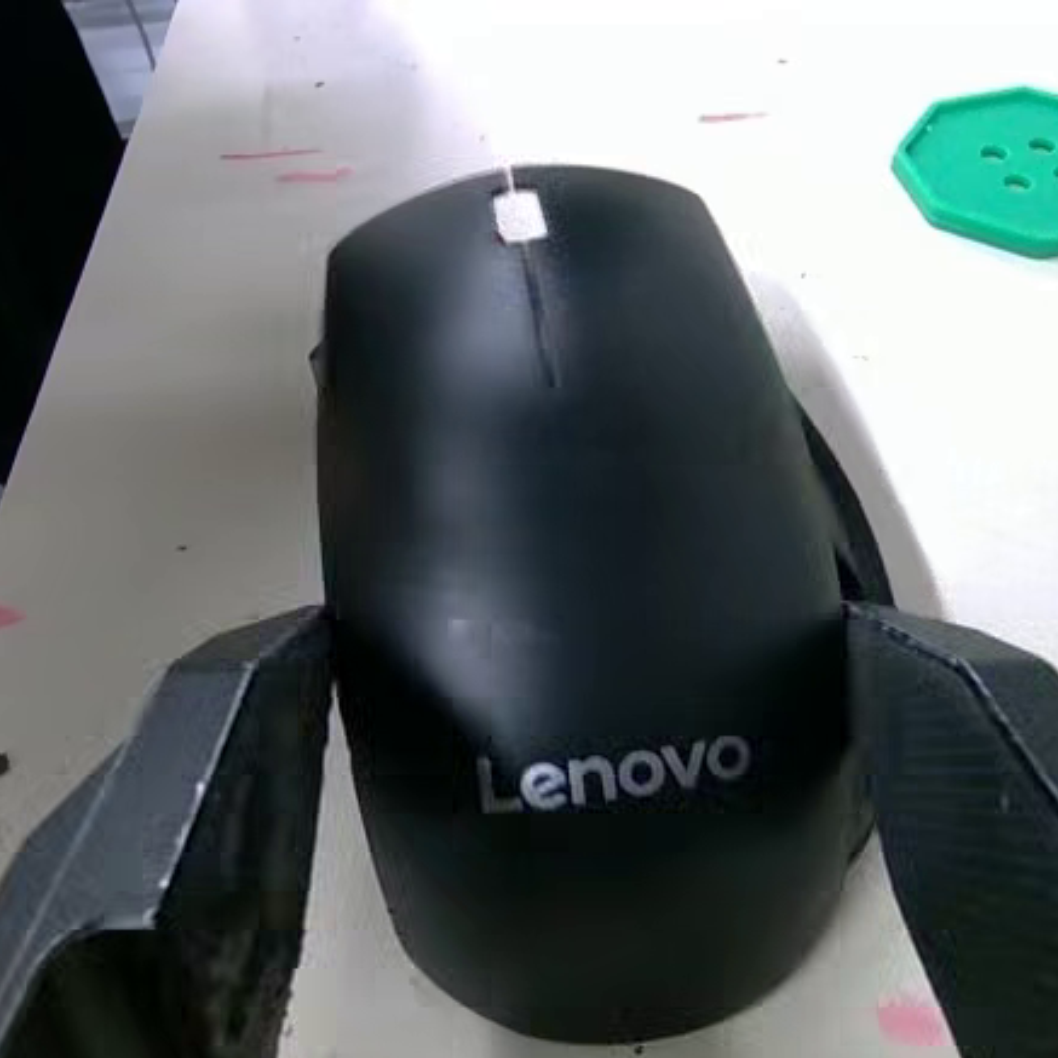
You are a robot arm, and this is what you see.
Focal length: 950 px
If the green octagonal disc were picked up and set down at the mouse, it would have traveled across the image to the left.
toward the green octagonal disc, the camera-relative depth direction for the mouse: farther
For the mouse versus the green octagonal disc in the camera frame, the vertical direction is down.
